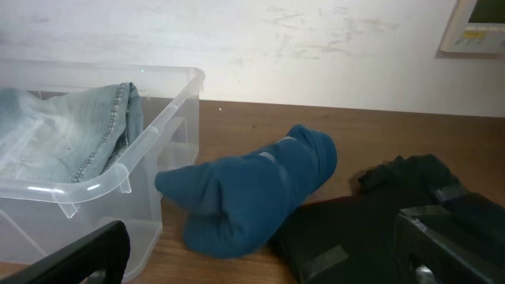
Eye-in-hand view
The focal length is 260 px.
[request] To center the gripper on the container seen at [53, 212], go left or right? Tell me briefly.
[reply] The container seen at [53, 212] lies to the gripper's left.
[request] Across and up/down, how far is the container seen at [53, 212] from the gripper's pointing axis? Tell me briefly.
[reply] It's 14.3cm left and 5.2cm down.
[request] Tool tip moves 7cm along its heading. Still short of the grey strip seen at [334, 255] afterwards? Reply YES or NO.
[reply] YES.
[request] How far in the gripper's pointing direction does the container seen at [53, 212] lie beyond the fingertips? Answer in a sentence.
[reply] In the pointing direction, the distance still to close between the jaws and the container seen at [53, 212] is 7.2cm.
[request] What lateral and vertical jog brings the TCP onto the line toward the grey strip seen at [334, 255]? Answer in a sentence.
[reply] To face the grey strip seen at [334, 255] head-on, the hand should translate 7.0cm right and 10.7cm down.
